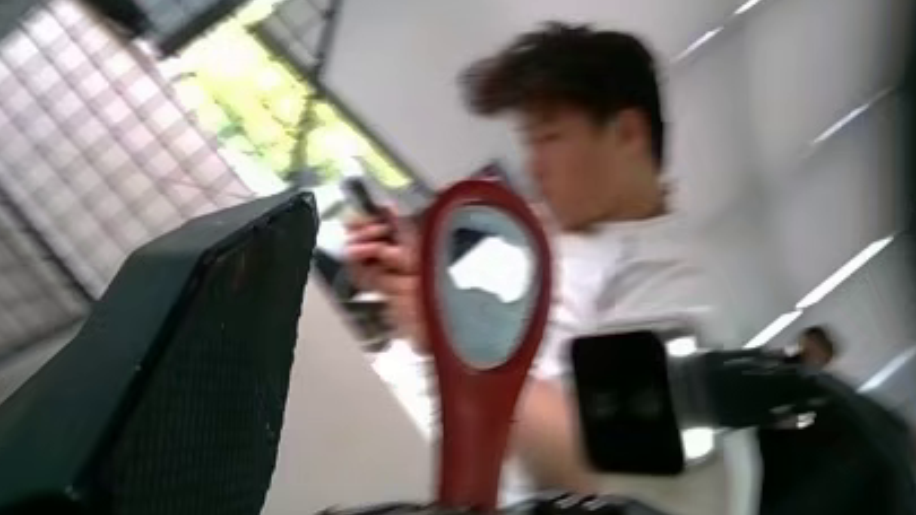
- How long does the red bottle opener measure from end to end? [cm]
- It comes to about 7.6 centimetres.
